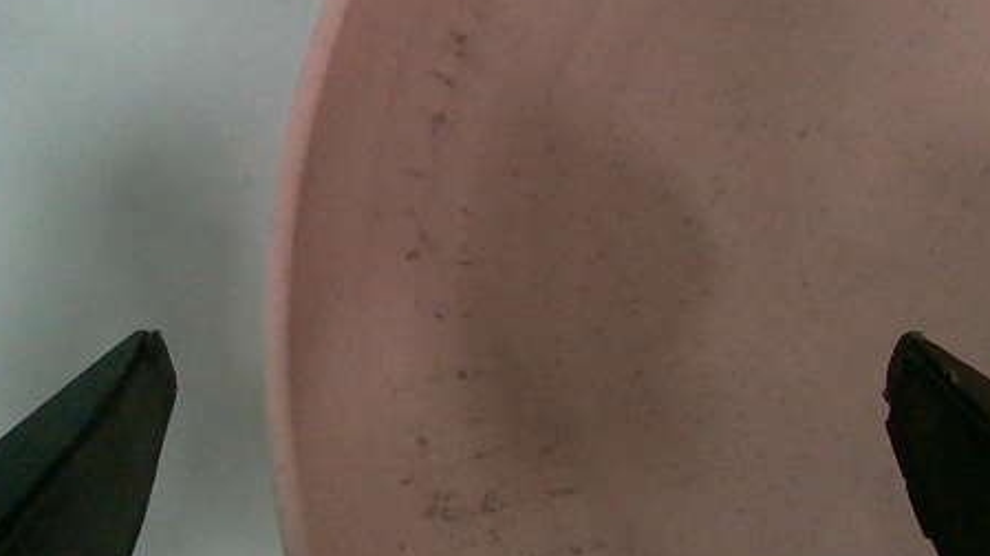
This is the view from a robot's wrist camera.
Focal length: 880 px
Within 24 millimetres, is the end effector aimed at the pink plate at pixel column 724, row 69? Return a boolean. false
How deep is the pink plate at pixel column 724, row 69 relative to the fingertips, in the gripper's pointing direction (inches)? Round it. 2
